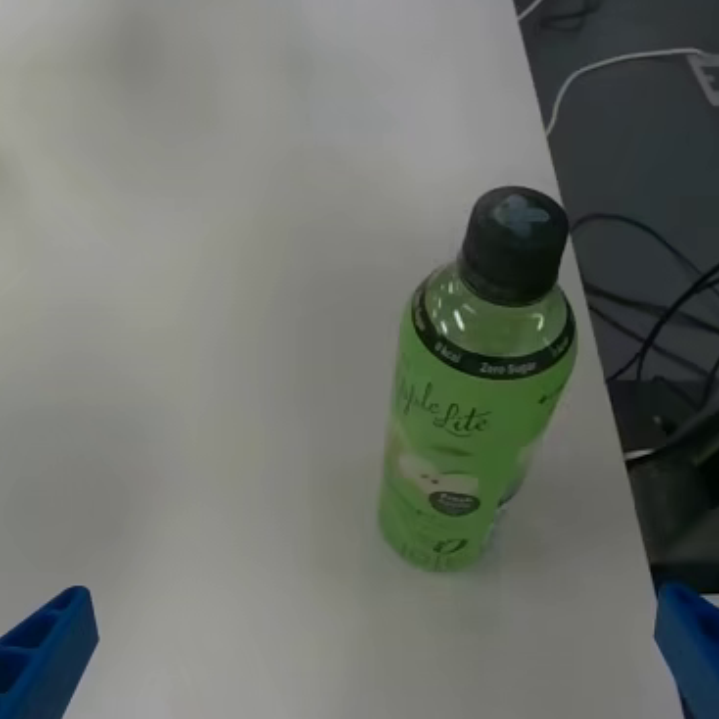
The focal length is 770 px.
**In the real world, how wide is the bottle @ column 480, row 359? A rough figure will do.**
~6 cm

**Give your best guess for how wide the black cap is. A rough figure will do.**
~3 cm

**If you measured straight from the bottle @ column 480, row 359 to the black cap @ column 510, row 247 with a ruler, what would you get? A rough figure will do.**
~4 cm

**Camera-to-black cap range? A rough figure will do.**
~22 cm

